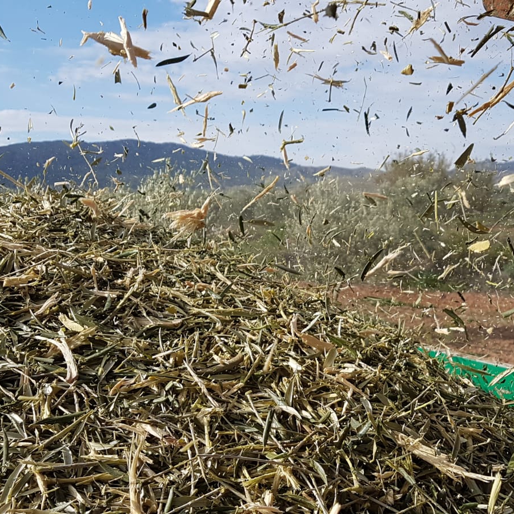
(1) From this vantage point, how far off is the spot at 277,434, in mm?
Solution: It's about 473 mm away.
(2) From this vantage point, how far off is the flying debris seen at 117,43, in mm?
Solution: It's about 684 mm away.
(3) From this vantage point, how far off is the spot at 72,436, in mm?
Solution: It's about 466 mm away.
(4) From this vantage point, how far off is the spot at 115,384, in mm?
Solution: It's about 493 mm away.
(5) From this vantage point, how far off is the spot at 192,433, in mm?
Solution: It's about 466 mm away.
